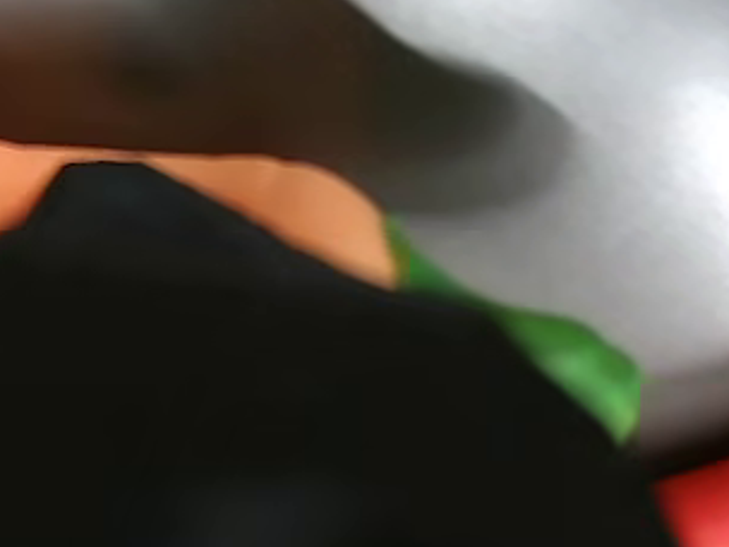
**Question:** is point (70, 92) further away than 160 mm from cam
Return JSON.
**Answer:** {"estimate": false}

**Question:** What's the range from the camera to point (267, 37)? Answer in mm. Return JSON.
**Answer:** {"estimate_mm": 117}

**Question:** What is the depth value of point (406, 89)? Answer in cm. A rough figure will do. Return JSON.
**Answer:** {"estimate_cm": 12}

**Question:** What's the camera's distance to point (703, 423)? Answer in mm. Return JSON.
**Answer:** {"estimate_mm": 164}

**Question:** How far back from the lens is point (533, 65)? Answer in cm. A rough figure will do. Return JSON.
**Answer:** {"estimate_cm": 12}

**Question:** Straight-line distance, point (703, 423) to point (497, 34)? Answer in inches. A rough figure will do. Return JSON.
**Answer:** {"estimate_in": 3}

